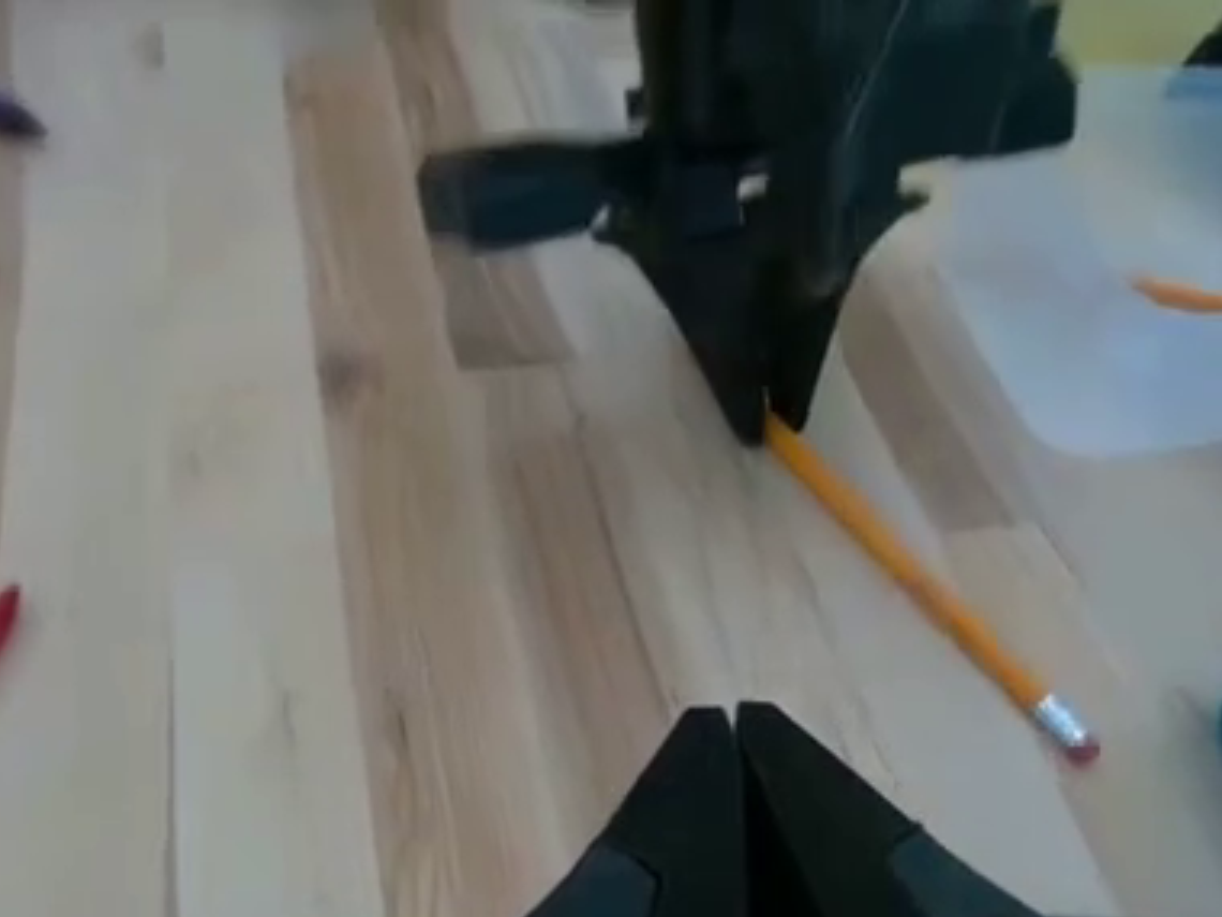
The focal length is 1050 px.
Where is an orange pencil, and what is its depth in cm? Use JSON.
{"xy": [921, 596], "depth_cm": 30.5}
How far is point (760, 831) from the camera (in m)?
0.081
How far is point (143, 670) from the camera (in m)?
0.260
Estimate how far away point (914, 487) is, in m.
0.330
